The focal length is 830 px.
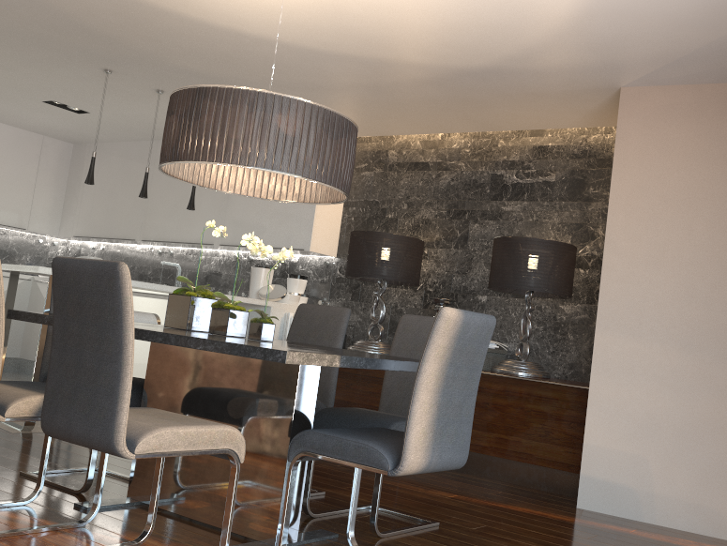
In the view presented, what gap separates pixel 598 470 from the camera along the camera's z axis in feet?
15.2

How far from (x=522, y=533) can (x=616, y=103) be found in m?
2.80

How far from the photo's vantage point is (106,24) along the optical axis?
17.0 ft

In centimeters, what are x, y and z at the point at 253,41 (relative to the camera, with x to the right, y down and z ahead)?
(-66, -140, 506)

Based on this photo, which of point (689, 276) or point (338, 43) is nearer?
point (689, 276)

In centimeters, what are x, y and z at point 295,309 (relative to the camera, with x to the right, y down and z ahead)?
(-56, 30, 696)

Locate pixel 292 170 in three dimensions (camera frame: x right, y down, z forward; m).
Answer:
(-0.27, -0.40, 3.23)

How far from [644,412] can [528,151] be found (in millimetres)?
2477

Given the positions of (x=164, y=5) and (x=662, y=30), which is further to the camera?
(x=164, y=5)

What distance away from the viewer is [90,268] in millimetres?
2549

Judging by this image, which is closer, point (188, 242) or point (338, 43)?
point (338, 43)

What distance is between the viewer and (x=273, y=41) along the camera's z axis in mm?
5003

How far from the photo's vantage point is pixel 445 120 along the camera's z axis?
6180 mm

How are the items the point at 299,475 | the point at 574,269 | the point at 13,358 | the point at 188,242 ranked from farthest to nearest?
1. the point at 13,358
2. the point at 188,242
3. the point at 574,269
4. the point at 299,475

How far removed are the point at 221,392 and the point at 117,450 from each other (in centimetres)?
97

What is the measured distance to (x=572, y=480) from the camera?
502cm

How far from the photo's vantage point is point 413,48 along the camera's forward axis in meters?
4.74

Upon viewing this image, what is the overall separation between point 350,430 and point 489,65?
8.74ft

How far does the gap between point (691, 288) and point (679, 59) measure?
4.11 ft

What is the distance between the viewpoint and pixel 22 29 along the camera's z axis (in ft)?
18.1

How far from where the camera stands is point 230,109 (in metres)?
3.22

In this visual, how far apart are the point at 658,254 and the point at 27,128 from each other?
270 inches

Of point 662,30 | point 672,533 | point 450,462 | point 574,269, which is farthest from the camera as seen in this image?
point 574,269
